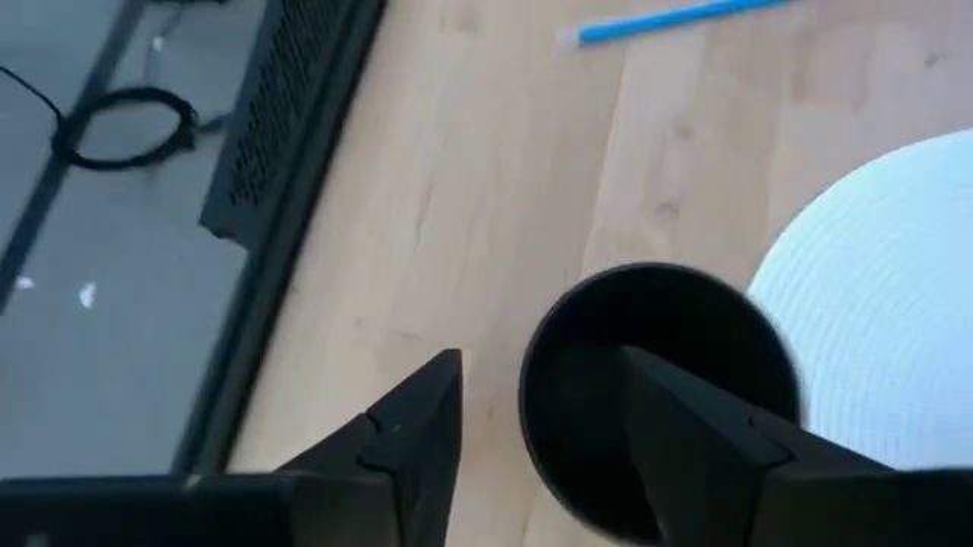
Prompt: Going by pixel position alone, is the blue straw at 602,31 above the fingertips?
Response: Yes.

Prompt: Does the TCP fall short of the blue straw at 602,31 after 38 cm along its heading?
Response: No.

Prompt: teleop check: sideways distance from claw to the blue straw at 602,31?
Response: Right by 5.7 cm.

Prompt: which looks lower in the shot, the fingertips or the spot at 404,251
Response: The fingertips.

